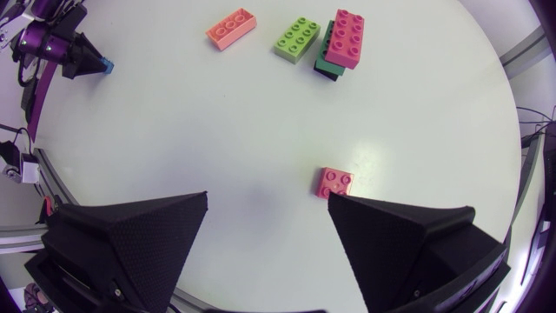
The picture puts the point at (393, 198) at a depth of 20 cm.
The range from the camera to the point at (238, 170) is 22 cm.
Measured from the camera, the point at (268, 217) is 21 cm away.
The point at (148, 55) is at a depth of 25 cm.
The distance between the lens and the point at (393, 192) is 20 cm.
